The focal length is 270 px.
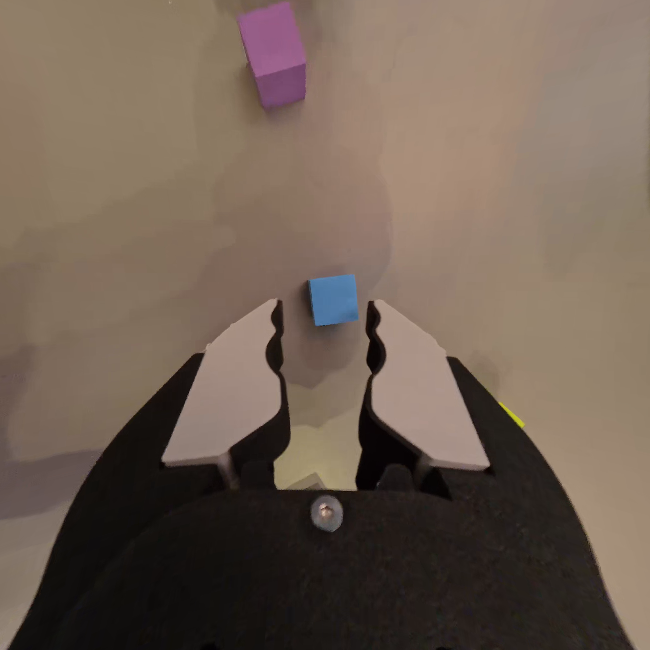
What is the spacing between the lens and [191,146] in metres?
0.15

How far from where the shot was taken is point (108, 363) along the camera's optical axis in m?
0.17

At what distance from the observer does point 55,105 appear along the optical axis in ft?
0.47

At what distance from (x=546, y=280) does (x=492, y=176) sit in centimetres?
8.0

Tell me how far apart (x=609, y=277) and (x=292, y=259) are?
0.720ft

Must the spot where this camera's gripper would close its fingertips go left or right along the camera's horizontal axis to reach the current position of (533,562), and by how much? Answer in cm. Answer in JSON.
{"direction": "right", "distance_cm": 3.5}

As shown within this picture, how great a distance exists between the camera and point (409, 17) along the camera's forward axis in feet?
0.50

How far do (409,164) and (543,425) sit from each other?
21.0cm

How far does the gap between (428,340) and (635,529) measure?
309 millimetres

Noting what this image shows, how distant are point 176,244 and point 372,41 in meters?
0.16

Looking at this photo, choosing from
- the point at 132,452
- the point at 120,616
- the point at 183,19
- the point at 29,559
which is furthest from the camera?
the point at 29,559

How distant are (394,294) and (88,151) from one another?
0.19 meters

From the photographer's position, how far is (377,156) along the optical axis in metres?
0.16

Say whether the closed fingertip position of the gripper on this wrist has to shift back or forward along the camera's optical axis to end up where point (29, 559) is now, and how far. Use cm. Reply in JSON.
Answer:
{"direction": "forward", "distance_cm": 3.8}

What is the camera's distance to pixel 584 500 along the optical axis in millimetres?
220

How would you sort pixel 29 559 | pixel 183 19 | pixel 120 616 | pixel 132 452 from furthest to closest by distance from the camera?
pixel 29 559
pixel 183 19
pixel 132 452
pixel 120 616

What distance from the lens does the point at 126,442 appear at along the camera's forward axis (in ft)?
0.21

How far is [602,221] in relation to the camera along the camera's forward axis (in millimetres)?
182

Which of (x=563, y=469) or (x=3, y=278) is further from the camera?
(x=563, y=469)

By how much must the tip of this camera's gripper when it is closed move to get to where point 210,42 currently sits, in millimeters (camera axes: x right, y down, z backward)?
(-61, -139, -1)

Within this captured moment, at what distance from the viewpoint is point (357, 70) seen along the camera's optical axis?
6.03 inches

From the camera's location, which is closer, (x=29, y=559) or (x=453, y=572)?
(x=453, y=572)

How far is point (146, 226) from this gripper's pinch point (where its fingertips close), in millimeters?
113

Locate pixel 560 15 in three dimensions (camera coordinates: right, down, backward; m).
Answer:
(0.137, -0.180, -0.158)

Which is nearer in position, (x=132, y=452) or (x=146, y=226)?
(x=132, y=452)

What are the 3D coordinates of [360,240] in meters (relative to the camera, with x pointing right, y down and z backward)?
(0.022, -0.053, -0.169)

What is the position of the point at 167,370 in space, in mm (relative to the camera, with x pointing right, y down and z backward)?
(-99, 29, -171)
